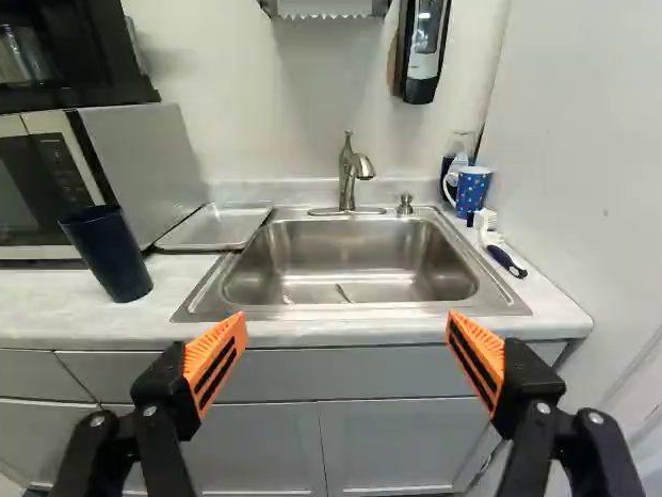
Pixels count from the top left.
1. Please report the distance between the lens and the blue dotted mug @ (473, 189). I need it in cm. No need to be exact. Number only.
73
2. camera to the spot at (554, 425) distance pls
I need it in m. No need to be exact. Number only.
0.09
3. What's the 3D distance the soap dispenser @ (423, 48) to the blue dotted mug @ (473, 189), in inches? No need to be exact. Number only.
15
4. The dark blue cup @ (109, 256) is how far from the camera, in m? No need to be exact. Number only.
0.46
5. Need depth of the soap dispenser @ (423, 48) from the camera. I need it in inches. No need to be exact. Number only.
26
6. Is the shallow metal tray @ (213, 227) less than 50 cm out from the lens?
no
